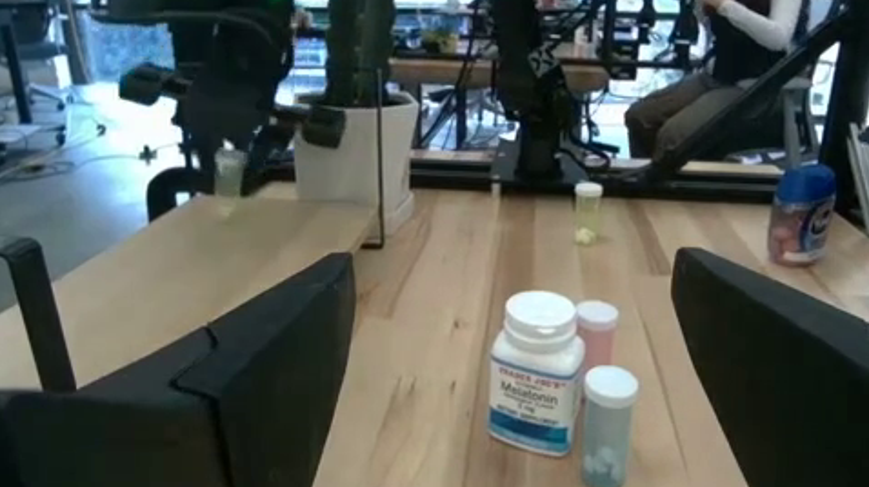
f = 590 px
1. How wide should I open the fingers to get around the white bottle located at (537, 351)? No need to be exact.
Approx. 48 millimetres.
2. From end to end, how long is the white bottle located at (537, 351)? No need to be exact.
Approx. 91 millimetres.
